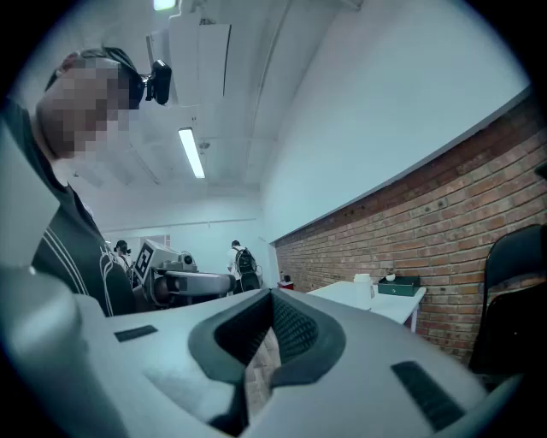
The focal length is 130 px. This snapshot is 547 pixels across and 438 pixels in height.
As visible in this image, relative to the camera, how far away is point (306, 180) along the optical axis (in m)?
1.390

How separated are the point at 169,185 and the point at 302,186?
351.6 cm

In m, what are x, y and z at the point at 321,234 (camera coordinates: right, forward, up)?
(0.563, 1.440, -0.147)

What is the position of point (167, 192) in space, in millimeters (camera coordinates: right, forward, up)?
(-2847, 2833, 810)

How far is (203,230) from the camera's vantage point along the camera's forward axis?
293.1 cm

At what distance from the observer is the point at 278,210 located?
2360mm

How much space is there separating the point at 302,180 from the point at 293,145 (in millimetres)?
536

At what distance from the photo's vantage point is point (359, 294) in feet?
1.760

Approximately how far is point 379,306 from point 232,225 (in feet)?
10.270

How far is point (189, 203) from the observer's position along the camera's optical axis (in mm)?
2970

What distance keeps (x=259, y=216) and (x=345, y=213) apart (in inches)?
101.15

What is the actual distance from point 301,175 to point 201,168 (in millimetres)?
1851

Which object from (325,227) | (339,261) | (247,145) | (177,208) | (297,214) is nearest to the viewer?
(339,261)

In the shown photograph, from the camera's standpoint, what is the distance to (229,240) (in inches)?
120.05

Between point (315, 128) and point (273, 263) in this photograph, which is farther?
point (273, 263)

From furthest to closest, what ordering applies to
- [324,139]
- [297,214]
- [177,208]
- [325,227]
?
[177,208]
[297,214]
[325,227]
[324,139]

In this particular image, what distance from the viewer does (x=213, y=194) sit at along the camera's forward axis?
3.210 meters

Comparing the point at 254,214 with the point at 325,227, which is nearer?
the point at 325,227

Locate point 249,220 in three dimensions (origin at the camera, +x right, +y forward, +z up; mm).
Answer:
(-632, 3319, 50)

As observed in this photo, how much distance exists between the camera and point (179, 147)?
1.958 metres

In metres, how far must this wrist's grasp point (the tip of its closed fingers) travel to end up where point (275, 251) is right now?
3.177

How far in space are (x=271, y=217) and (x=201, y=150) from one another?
1949mm

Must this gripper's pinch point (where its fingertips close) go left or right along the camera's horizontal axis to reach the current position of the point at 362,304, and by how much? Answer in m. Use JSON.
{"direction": "right", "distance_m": 0.465}

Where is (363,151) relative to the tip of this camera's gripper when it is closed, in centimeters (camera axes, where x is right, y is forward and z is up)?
(60.6, 58.3, 52.0)

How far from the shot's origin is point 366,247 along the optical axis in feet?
2.892

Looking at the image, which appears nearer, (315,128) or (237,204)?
(315,128)

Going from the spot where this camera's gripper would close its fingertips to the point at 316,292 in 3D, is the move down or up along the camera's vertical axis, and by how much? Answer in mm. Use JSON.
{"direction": "down", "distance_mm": 546}
